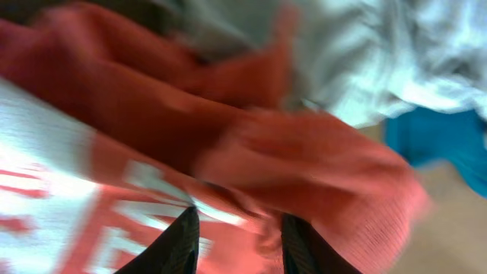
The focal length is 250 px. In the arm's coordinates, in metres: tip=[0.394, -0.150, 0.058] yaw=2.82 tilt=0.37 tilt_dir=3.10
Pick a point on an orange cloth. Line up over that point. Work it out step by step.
Orange cloth: at (62, 68)
Where the gripper would land: (203, 156)
Offset right in the picture ~ -0.066 m
Offset up in the picture ~ 0.056 m
Picture right, in the arm's axes = (cos(yaw), sin(yaw)) = (cos(2.82), sin(2.82)) = (-0.949, 0.316)
Picture up, in the arm's axes = (-sin(yaw), cos(yaw)) = (-0.316, -0.949)
Move = offset right * picture right + offset up * picture up = -0.066 * (-0.949, 0.316) + 0.056 * (-0.316, -0.949) = (0.045, -0.074) m
New position = tip + move = (0.394, -0.150) + (0.045, -0.074) = (0.439, -0.224) m
Length of the move = sqrt(0.045**2 + (-0.074)**2) = 0.087 m
Lined up before moving (within 0.02 m)? 0.087 >= 0.02, so no
